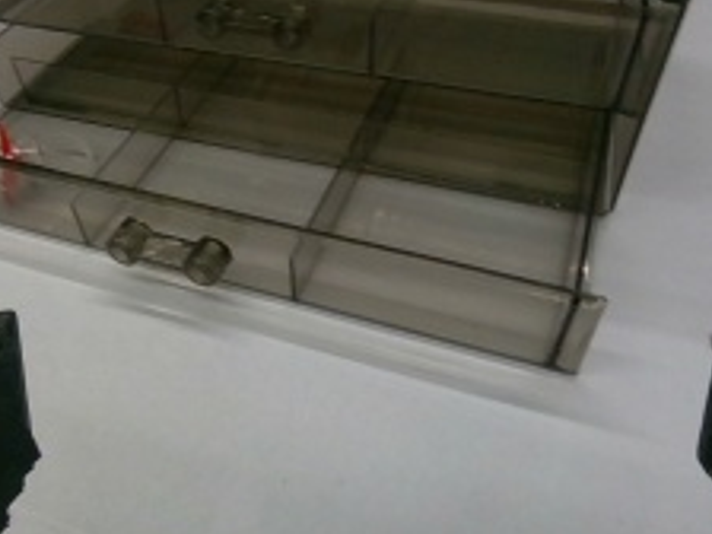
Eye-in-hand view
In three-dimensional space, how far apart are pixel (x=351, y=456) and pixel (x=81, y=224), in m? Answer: around 0.108 m
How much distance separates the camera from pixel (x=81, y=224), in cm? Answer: around 20.4 cm
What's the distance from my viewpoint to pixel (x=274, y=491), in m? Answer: around 0.157 m
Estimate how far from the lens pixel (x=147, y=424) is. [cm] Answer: around 16.9 cm
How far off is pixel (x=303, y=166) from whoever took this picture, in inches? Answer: around 9.7 in
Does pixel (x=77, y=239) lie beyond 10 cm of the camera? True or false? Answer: true
